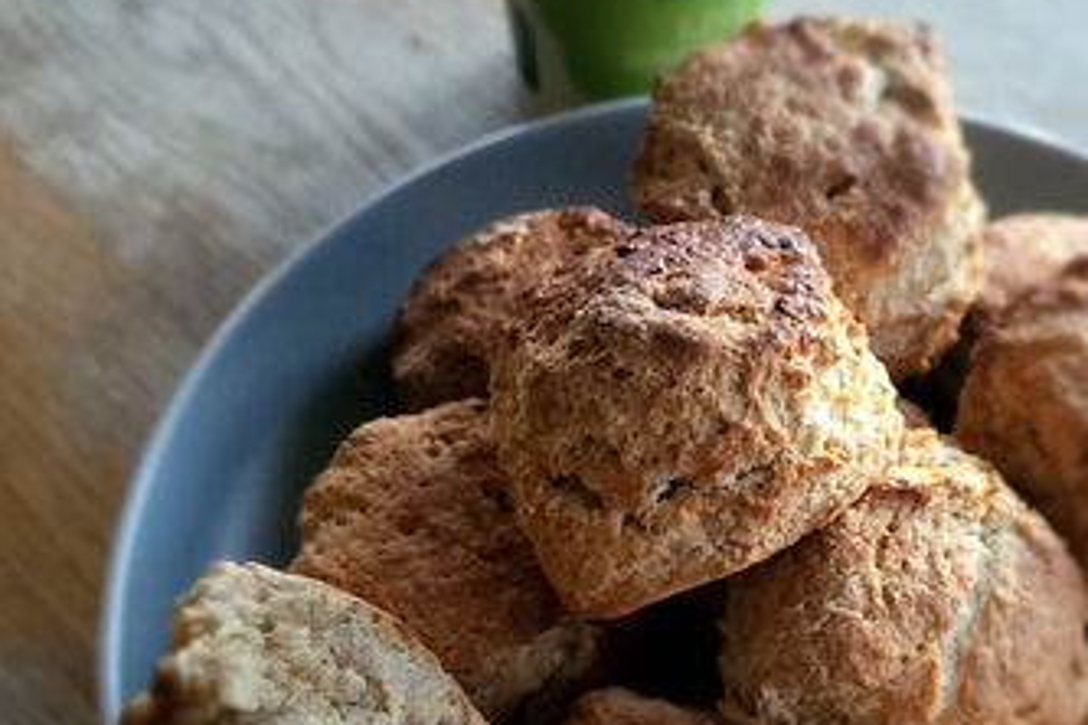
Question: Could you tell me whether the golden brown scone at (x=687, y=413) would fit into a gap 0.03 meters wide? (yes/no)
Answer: no

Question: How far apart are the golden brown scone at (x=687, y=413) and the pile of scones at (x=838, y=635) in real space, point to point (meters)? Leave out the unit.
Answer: 0.045

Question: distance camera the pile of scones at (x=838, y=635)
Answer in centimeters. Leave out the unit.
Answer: 33.6

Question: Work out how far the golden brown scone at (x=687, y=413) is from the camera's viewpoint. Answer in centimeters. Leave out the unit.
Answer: 31.8

